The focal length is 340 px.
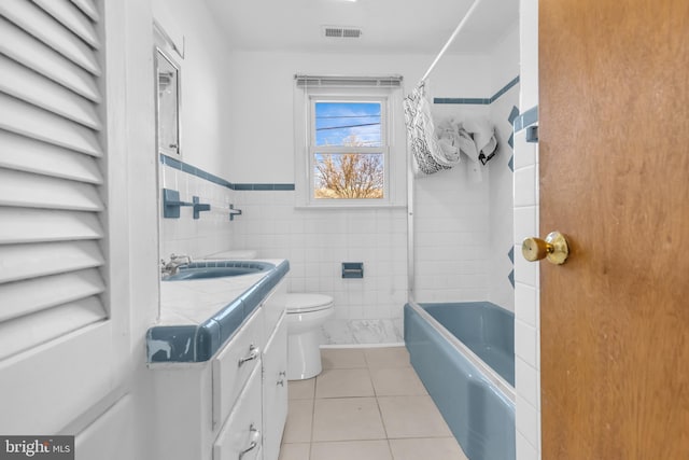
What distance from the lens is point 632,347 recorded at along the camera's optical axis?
54cm

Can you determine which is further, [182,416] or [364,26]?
[364,26]

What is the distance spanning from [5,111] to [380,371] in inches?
92.0

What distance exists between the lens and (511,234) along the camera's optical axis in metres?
2.44

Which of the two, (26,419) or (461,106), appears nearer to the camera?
(26,419)

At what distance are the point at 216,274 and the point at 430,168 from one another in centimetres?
169

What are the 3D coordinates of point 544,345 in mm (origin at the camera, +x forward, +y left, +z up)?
(771, -452, -261)

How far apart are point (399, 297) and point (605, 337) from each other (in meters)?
2.23

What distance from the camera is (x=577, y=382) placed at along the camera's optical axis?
0.66 m

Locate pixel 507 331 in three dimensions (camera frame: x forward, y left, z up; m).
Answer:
(2.43, -1.16, -0.72)

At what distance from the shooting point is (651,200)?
50 cm

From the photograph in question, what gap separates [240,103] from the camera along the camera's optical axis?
2715 millimetres

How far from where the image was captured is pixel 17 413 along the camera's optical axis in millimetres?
321

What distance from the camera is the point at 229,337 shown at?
70 centimetres

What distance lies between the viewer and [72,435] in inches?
15.8

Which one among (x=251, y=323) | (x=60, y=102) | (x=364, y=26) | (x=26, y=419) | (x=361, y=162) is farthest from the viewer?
(x=361, y=162)

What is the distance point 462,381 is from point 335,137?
205 cm

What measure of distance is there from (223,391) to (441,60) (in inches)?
115

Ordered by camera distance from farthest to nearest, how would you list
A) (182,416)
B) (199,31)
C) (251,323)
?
(199,31), (251,323), (182,416)

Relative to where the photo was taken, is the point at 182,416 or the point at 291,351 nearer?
the point at 182,416

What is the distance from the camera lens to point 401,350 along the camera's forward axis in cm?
268

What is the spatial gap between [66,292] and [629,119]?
0.82 meters

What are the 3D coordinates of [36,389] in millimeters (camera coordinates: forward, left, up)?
(339, 307, -159)
